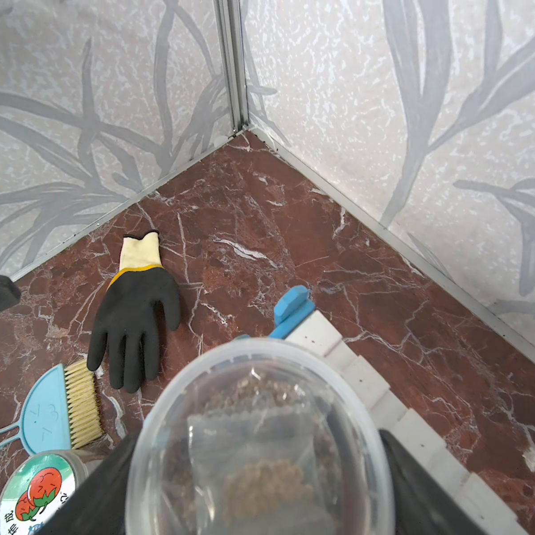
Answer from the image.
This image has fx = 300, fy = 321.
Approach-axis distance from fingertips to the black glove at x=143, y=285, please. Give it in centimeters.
34.9 cm

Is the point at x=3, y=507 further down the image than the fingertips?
yes

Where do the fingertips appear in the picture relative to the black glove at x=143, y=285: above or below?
below

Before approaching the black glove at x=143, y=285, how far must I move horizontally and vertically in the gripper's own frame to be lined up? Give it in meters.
left by 0.182 m, down by 0.143 m

